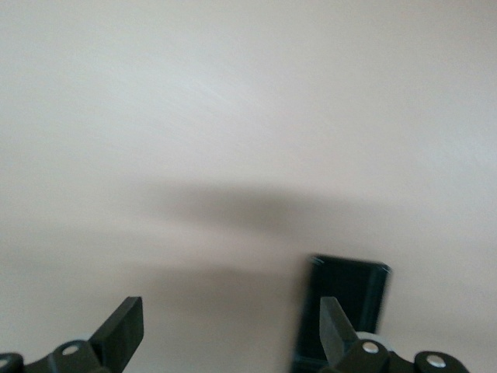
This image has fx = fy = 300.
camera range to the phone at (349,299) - 26.4 centimetres
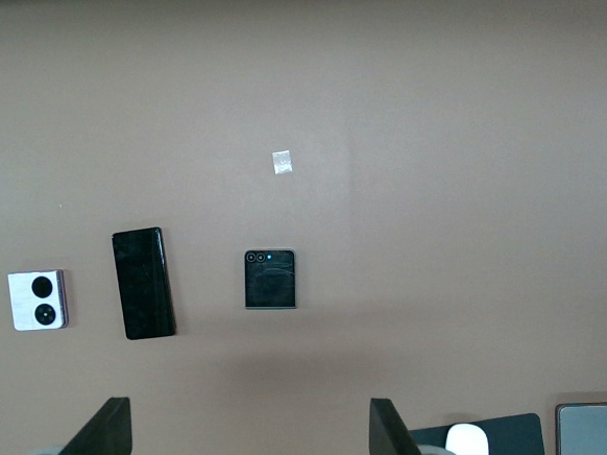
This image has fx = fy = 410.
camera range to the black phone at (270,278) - 56.7 centimetres
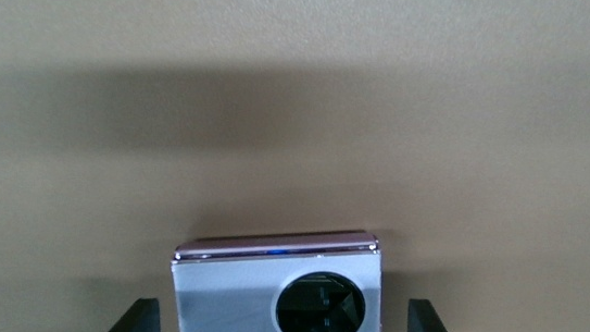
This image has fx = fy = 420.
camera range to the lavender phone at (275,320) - 15.0 centimetres
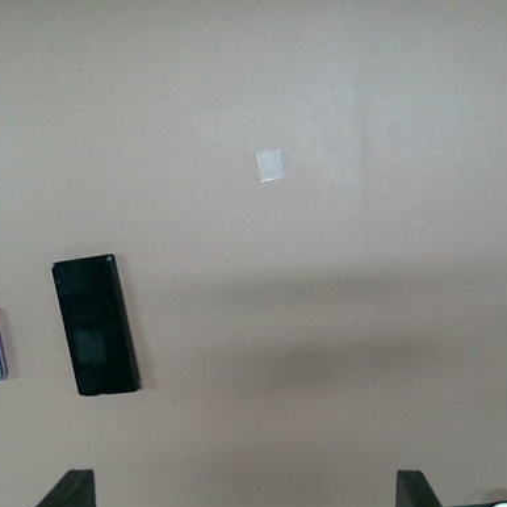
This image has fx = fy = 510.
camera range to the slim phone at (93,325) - 56.6 centimetres
